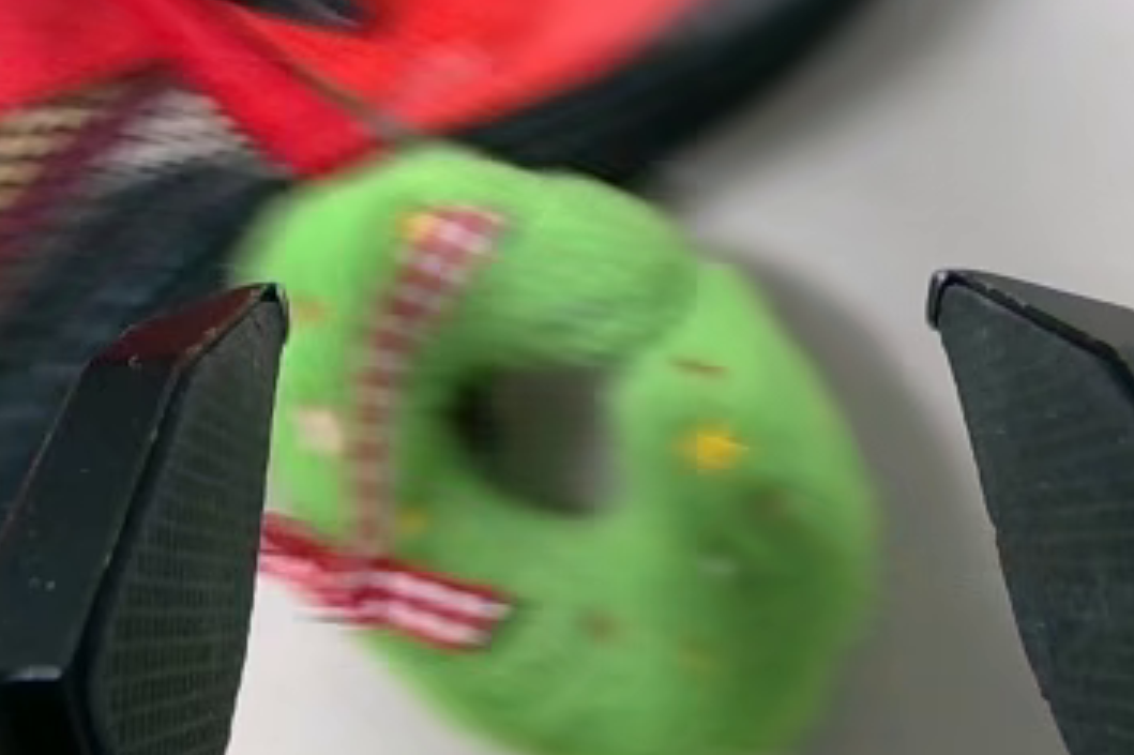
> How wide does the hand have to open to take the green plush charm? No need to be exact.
6 cm
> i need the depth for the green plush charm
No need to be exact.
13 cm
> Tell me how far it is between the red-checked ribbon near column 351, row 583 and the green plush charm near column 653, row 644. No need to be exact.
3 cm
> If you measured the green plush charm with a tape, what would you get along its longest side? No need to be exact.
9 cm
